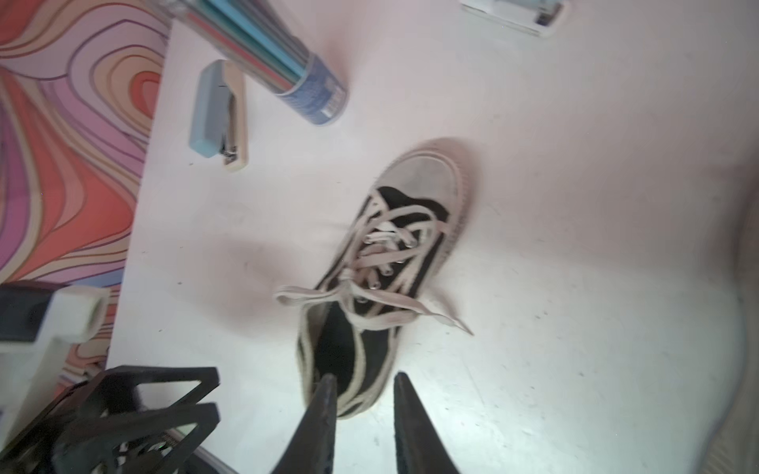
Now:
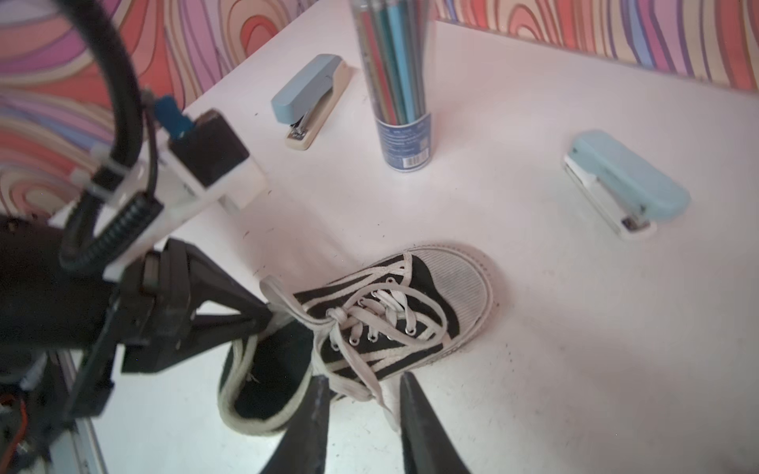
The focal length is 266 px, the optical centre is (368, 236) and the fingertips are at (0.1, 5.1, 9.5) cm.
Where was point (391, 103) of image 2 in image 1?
[274, 72]
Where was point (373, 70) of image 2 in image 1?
[237, 55]
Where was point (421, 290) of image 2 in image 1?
[399, 206]
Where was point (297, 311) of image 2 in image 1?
[316, 295]
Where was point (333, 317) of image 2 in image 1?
[344, 278]
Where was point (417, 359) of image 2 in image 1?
[432, 259]
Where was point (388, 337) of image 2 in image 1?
[398, 262]
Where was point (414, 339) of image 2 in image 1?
[419, 246]
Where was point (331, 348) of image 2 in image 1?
[359, 303]
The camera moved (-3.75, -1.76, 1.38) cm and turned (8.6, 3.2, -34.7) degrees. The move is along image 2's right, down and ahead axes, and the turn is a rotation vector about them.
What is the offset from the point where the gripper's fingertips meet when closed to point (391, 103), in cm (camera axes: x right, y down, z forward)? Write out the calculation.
Same point in image 1: (274, 72)
Lens distortion: small, but non-square pixels can throw off triangulation
Depth: about 25.8 cm
Right of the camera: about 2.3 cm
Down from the camera: about -12.0 cm
From the fingertips = (right, down, depth) - fingertips = (2.3, -12.0, 25.8) - (0.1, 5.1, 9.5) = (2.2, -17.1, 16.3) cm
Between the fingers? no
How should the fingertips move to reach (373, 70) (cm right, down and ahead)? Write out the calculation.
Same point in image 1: (237, 55)
Lens distortion: small, but non-square pixels can throw off triangulation
Depth: about 23.7 cm
Right of the camera: about 0.5 cm
Down from the camera: about -13.9 cm
From the fingertips = (right, down, depth) - fingertips = (0.5, -13.9, 23.7) - (0.1, 5.1, 9.5) = (0.4, -19.0, 14.2) cm
Between the fingers? no
